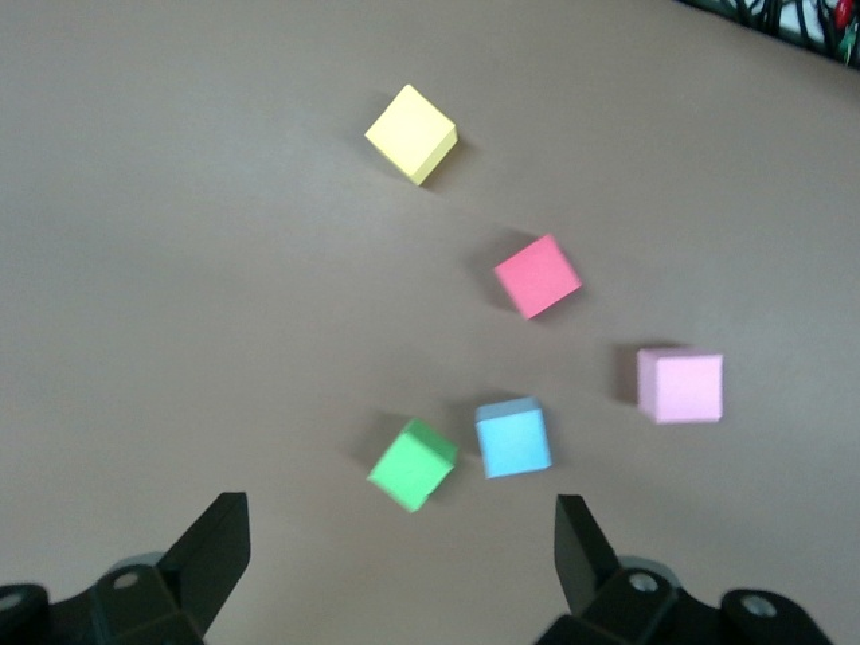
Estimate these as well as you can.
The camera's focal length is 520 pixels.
Prompt: If a robot used the pink cube seen at x=679, y=376's position as its estimate of where the green cube seen at x=417, y=462 is, which way would that estimate be off in the image, left or right?
Response: Right.

Prompt: A curtain drawn across the picture starting from the right side would cover which first, the light blue cube seen at x=512, y=430 or the pink cube seen at x=679, y=376?
Response: The pink cube.

Prompt: A scan reads the image's pixels row by row starting from the top. Which does it reach first, the pink cube seen at x=679, y=376 or the pink block seen at x=539, y=276?
Response: The pink block.

Prompt: Suppose the picture is rotated 360 degrees. Which side of the gripper would the pink block seen at x=539, y=276 then be on, left or right?
Response: Right.

